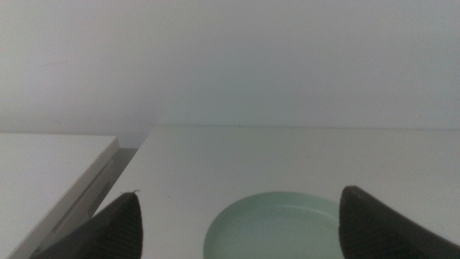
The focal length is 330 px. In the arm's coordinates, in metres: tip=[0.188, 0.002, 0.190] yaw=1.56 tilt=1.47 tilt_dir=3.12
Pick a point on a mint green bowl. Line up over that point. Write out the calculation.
Mint green bowl: pixel (273, 226)
Going straight down, the gripper lands: below the picture
Gap right in the picture ≈ 0.054 m
Gap up in the picture ≈ 0.199 m
Picture right, in the arm's axes = (cos(yaw), sin(yaw)) = (cos(1.56), sin(1.56)) = (0.011, 1.000)
Picture up, in the arm's axes = (-sin(yaw), cos(yaw)) = (-1.000, 0.011)
Move = gap right × picture right + gap up × picture up = 0.054 × (0.011, 1.000) + 0.199 × (-1.000, 0.011) = (-0.198, 0.056) m
Goal = tip + move = (0.188, 0.002) + (-0.198, 0.056) = (-0.010, 0.058) m
Distance to move = √((-0.198)² + 0.056²) = 0.206 m
Already lined up (within 0.02 m)? 0.206 ≥ 0.02, so no
